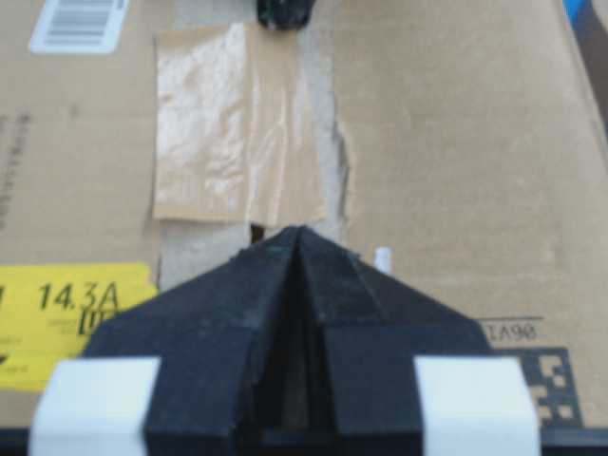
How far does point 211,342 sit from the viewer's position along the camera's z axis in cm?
7.1

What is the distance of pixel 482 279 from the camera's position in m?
0.157

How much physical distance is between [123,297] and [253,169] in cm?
4.8

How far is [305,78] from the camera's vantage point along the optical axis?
17.9 cm

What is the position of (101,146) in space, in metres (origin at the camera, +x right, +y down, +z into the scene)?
(-0.053, -0.021, 0.167)

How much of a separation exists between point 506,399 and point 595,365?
0.100 meters

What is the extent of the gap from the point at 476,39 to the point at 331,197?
7.0 centimetres

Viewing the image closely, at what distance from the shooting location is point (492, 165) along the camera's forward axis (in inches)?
6.66

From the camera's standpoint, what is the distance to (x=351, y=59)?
0.182 meters

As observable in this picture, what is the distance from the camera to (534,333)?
0.495ft

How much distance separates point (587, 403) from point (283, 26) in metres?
0.129

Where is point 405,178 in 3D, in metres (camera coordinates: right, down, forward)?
(0.031, -0.013, 0.167)

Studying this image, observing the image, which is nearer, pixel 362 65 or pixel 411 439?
pixel 411 439

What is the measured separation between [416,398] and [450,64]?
14.0 cm

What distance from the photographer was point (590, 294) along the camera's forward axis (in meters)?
0.155

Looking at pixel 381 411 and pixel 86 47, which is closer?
pixel 381 411

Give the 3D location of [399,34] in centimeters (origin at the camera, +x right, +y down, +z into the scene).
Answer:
(3.3, -5.8, 18.6)

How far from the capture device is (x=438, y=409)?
0.203ft

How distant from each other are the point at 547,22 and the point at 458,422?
16.5 centimetres

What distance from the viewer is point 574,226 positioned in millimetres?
162

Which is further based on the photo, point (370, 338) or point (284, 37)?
point (284, 37)
